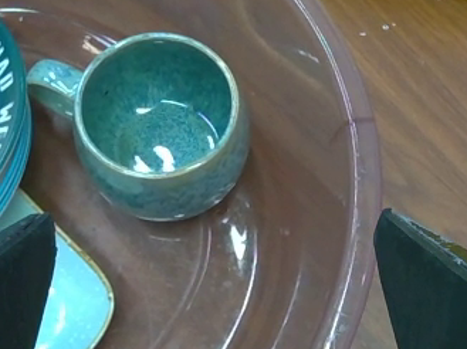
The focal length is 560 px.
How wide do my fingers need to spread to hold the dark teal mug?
around 98 mm
